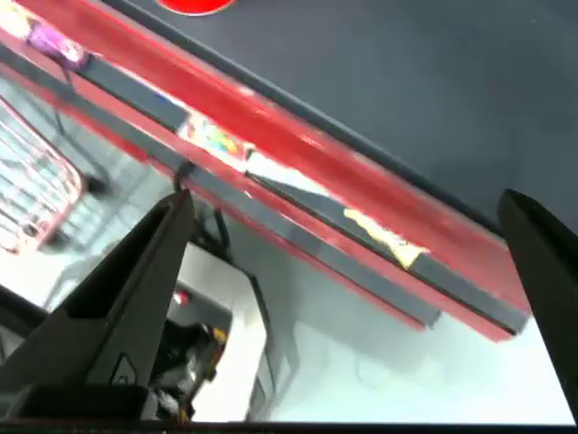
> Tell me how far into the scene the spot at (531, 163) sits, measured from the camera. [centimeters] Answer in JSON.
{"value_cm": 20.9}
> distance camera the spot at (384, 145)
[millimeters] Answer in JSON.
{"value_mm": 213}
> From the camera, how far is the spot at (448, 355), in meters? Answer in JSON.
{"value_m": 1.049}
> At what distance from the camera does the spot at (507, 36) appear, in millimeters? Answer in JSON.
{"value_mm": 222}
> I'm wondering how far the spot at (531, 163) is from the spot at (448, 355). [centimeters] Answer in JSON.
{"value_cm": 98.1}
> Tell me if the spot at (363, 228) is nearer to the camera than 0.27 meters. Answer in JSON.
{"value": false}
